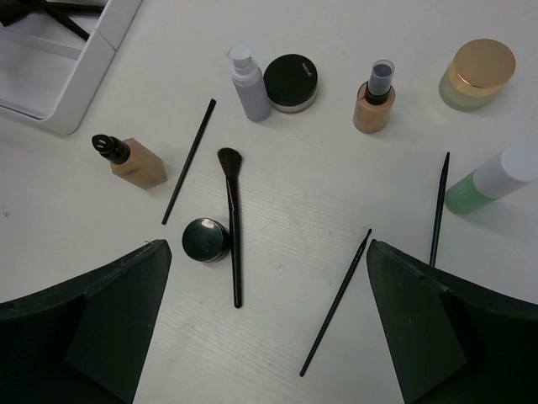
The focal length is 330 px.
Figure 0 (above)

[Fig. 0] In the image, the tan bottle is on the left.
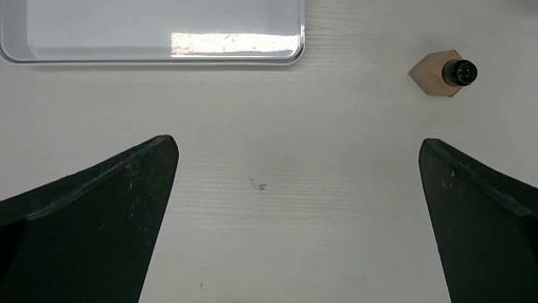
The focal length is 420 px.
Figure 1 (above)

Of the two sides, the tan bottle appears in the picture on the right.
